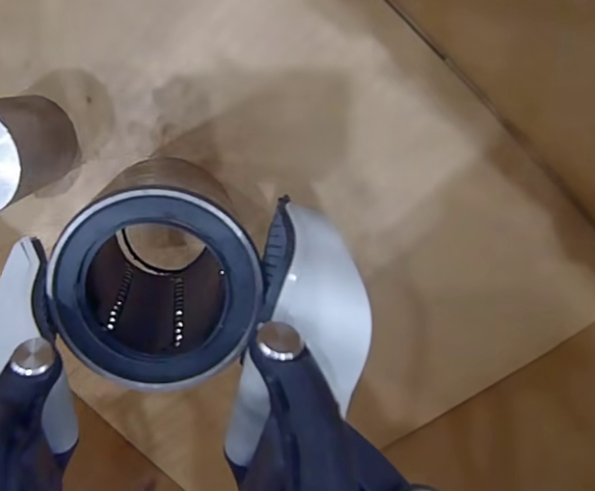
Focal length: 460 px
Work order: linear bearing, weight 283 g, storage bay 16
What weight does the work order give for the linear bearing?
283 g
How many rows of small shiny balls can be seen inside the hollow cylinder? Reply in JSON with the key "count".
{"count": 2}
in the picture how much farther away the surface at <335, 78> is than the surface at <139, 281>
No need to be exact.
0.04 metres
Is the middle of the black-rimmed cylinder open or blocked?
Open all the way through
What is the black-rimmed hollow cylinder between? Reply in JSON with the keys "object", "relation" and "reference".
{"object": "black-rimmed hollow cylinder", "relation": "between", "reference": "gripper fingers"}
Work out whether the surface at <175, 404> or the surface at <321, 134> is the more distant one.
the surface at <175, 404>
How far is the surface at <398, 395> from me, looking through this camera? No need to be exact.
0.21 metres
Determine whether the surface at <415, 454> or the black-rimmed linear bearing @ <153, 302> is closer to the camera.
the black-rimmed linear bearing @ <153, 302>
